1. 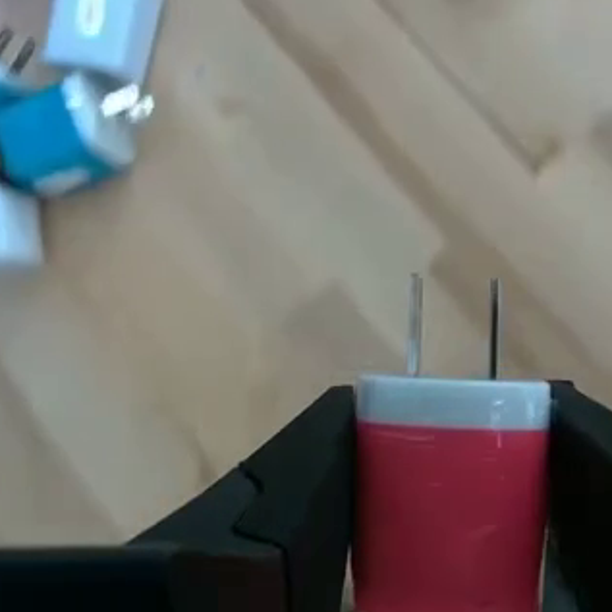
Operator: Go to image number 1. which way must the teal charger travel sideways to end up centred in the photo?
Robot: right
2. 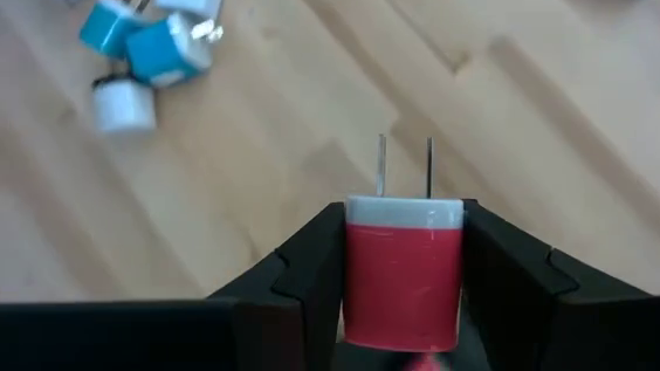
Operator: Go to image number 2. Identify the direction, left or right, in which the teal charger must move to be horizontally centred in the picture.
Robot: right
